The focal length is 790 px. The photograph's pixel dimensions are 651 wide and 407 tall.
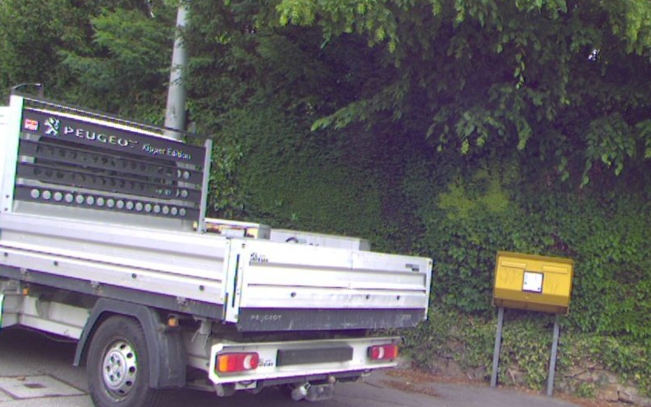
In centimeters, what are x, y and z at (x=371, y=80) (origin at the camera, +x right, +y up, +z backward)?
(52, 127, -860)

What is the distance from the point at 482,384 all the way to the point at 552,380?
800 millimetres

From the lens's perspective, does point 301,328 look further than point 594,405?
No

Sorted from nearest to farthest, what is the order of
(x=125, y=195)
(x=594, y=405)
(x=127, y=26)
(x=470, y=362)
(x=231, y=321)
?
(x=231, y=321)
(x=125, y=195)
(x=594, y=405)
(x=470, y=362)
(x=127, y=26)

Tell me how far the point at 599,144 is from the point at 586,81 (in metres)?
0.64

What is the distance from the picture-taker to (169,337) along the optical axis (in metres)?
5.48

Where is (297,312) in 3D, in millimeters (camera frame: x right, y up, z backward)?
(-172, -702, -5332)

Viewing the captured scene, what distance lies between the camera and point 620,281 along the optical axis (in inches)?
333

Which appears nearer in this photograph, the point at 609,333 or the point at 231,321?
the point at 231,321

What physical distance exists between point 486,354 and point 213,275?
4763mm

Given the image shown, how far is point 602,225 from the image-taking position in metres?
8.51

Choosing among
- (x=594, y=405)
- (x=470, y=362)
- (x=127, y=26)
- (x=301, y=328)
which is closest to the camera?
(x=301, y=328)

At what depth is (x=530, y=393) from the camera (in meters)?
8.59

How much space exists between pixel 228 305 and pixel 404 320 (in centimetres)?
181

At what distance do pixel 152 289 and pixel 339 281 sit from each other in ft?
4.05

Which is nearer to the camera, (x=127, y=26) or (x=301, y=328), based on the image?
(x=301, y=328)

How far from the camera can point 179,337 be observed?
556 centimetres

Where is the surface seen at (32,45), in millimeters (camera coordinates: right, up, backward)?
(-3948, 2073, -11838)

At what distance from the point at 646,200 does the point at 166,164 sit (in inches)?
207

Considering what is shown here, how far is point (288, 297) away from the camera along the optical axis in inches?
204

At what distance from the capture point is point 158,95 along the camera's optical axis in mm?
10941

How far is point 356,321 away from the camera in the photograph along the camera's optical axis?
5.79 metres

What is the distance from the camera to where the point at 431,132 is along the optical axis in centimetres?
809
